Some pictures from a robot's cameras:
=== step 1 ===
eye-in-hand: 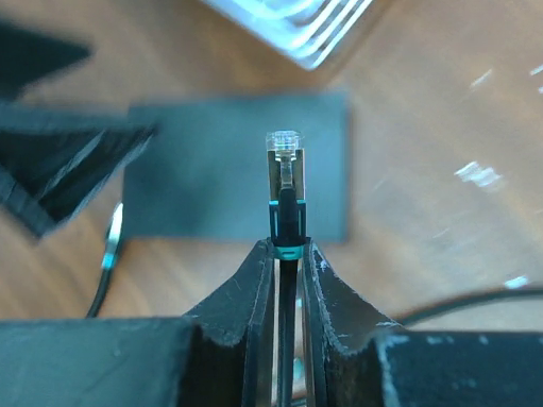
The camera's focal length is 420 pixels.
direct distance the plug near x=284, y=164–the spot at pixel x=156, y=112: 0.20 m
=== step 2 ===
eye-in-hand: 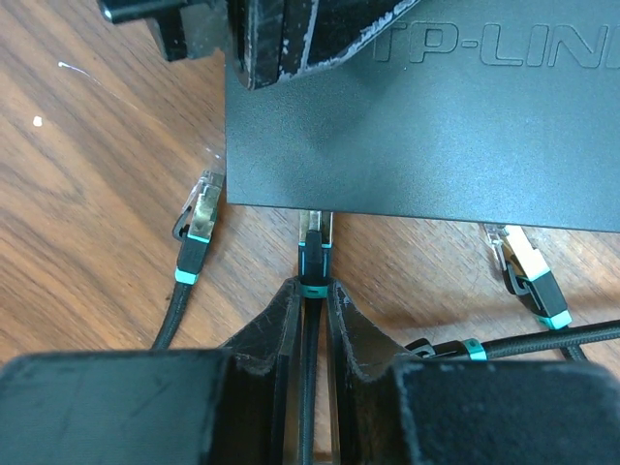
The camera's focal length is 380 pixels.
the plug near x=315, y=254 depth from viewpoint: 0.13 m
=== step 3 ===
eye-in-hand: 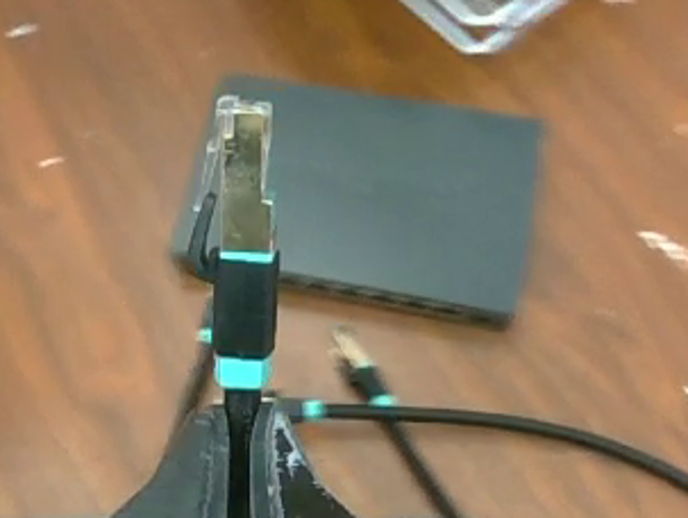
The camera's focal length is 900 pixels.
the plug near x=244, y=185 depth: 0.13 m
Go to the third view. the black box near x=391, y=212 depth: 0.42 m
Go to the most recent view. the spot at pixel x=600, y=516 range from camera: 0.39 m
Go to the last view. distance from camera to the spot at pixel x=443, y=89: 0.47 m
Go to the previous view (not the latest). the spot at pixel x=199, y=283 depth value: 0.16 m
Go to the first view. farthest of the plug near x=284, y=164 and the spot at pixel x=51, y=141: The spot at pixel x=51, y=141
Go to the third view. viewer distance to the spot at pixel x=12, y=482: 0.39 m
